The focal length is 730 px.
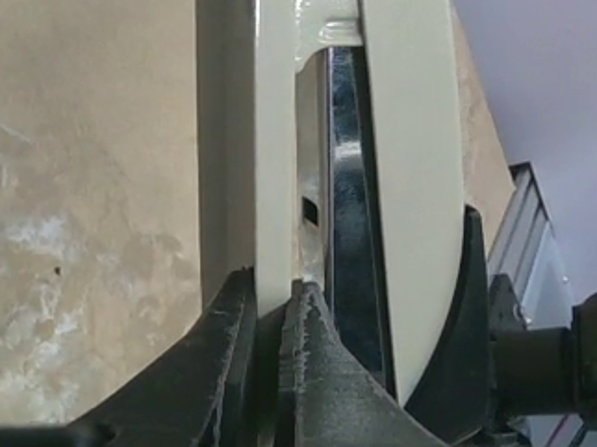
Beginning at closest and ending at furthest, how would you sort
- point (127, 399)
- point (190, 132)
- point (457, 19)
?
point (127, 399), point (190, 132), point (457, 19)

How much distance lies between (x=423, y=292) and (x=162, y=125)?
19.4 centimetres

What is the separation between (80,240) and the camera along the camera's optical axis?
0.264 meters

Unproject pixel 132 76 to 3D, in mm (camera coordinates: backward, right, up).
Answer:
(-299, -69, 61)

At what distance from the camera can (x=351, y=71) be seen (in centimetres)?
13.7

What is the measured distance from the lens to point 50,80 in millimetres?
263

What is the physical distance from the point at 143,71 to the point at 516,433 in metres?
0.399

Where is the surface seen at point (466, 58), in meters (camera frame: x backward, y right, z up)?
(-0.685, 0.162, 0.159)

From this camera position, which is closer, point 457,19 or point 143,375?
point 143,375

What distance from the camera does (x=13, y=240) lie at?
0.790 ft

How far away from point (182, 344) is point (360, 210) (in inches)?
1.94

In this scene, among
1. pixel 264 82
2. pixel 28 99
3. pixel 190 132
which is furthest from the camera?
pixel 190 132

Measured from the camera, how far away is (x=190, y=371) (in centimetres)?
9.7

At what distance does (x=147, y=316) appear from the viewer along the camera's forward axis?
0.285 metres

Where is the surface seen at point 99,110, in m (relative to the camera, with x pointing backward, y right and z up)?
(-0.281, -0.077, 0.044)

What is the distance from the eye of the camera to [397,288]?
14.1 centimetres

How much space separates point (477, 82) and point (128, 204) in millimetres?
494

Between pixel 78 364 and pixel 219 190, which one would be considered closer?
pixel 219 190

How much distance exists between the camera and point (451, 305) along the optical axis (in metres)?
0.145

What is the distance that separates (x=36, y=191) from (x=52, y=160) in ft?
0.048

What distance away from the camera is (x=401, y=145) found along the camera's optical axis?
140 mm

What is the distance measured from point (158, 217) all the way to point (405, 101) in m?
0.180

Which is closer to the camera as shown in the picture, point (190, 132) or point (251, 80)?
point (251, 80)
